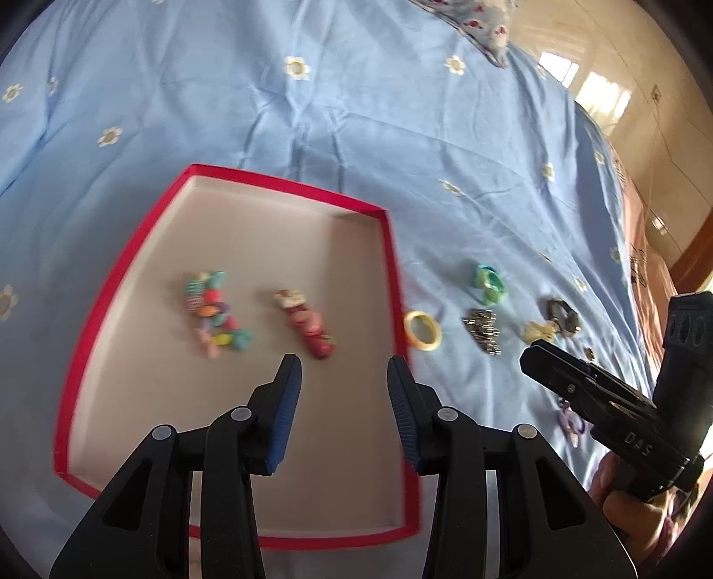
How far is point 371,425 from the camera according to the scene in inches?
6.50

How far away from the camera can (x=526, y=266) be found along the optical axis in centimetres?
33.7

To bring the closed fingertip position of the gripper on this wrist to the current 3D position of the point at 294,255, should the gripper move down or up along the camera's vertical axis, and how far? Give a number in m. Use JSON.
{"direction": "up", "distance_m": 0.068}

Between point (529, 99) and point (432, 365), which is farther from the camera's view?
point (529, 99)

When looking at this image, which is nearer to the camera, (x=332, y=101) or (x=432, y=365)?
(x=432, y=365)

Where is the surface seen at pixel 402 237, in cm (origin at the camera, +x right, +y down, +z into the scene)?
(6.7, -6.4, 30.5)

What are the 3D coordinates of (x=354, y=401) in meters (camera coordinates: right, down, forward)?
(0.008, 0.071, 0.172)

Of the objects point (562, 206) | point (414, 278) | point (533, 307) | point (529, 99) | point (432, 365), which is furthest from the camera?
point (562, 206)

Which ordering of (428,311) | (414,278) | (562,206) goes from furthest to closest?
(562,206) > (414,278) > (428,311)

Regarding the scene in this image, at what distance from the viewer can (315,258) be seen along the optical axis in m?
0.238

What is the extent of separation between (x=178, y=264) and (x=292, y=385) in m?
0.153

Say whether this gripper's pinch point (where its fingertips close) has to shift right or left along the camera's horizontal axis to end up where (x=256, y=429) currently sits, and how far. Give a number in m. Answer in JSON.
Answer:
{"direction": "left", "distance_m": 0.025}

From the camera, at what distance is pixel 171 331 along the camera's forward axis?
0.159 meters

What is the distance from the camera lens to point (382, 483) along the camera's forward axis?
0.142 meters

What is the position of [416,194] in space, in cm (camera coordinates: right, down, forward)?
(10.0, -13.5, 35.1)

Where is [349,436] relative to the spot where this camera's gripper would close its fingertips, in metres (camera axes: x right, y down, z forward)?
(0.004, 0.056, 0.027)

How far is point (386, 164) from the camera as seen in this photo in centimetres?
38.6

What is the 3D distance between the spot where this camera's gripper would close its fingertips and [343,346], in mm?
65

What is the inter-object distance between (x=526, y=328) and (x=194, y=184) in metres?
0.398

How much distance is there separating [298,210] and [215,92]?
27.7cm

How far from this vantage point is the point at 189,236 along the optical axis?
206 millimetres

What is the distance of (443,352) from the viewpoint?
0.720ft

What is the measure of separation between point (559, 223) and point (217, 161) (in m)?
0.713

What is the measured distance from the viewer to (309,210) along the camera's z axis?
0.270 m

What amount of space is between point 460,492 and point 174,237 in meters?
0.249

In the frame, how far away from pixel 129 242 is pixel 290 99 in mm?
331

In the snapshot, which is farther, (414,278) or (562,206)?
(562,206)
